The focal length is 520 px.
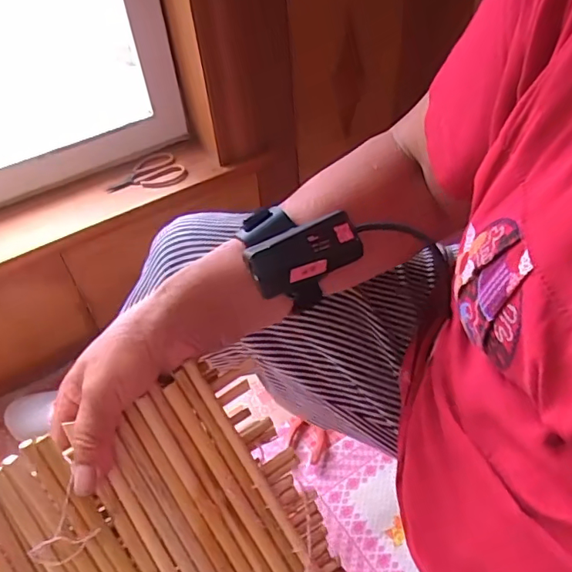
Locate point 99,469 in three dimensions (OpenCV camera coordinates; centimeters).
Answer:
(-11.1, 11.0, 31.2)

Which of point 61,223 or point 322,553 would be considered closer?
point 322,553

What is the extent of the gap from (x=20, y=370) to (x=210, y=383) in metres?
0.67

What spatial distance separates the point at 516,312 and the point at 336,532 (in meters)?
0.55

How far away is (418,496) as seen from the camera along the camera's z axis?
1.146 ft

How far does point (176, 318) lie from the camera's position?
33.1 cm

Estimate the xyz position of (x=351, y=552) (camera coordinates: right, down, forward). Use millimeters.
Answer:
(83, 341, 668)

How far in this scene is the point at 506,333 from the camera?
24.5 centimetres

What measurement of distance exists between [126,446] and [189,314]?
90 millimetres

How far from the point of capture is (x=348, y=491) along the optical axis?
0.72 metres

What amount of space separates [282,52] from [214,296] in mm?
592

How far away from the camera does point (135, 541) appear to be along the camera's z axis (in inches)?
12.88

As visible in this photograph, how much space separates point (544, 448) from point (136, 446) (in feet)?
0.76

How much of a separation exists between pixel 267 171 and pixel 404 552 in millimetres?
643

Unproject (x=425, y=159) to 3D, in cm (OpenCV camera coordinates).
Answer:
(9.6, -8.7, 36.0)

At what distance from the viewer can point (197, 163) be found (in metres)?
0.89

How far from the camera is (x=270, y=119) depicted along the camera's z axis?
34.56 inches

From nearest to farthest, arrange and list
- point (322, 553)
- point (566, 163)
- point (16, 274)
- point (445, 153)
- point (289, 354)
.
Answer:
point (566, 163), point (445, 153), point (322, 553), point (289, 354), point (16, 274)

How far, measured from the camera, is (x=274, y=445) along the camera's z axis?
77.9cm

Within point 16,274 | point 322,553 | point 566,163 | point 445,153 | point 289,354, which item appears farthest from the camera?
point 16,274

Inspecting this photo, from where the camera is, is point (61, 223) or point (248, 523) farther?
point (61, 223)

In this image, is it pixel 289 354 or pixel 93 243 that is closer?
pixel 289 354

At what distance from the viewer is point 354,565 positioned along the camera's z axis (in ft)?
2.16
